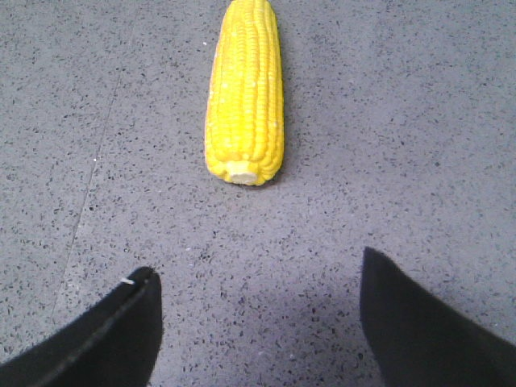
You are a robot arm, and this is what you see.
Sideways, where's the corn at pixel (243, 93) compared to the fingertips? Use centimetres. Roughly is fine. Leave out the unit. Positive means right.
-1
If the hand keeps moving straight where it points, how far until the fingertips are level with the corn at pixel (243, 93)? Use centimetres. Roughly is fine. Leave out the unit.
16
Figure out if the end effector must move up or down in its own image frame to point at the corn at pixel (243, 93).
up
